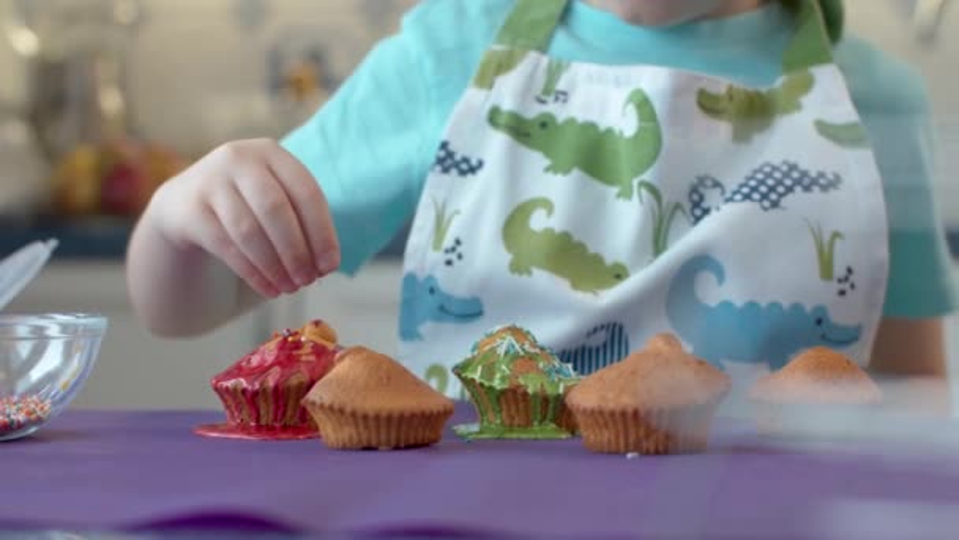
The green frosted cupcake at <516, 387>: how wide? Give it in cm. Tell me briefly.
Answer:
6.2 cm wide.
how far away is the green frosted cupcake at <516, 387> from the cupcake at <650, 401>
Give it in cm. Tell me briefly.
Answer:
roughly 9.8 cm
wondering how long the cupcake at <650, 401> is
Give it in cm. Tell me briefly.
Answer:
I'd guess 6.8 cm.
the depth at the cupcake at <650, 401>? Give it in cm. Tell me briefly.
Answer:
89.3 cm or so.
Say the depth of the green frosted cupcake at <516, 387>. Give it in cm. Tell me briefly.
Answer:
I'd estimate 97.4 cm.
